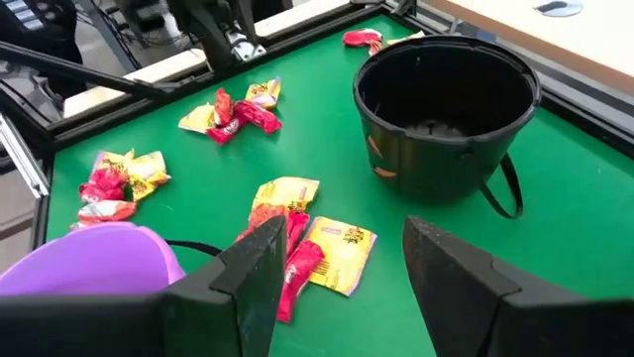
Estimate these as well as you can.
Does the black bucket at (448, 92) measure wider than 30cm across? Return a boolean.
False
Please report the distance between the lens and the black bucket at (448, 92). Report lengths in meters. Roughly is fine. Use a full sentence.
Relative to the camera, the black bucket at (448, 92) sits at a depth of 0.41m.
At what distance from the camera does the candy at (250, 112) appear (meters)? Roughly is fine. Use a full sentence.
In this image, the depth of the candy at (250, 112) is roughly 0.52m.
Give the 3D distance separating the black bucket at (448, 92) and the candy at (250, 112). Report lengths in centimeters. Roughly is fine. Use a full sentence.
The Euclidean distance from the black bucket at (448, 92) to the candy at (250, 112) measures 30cm.
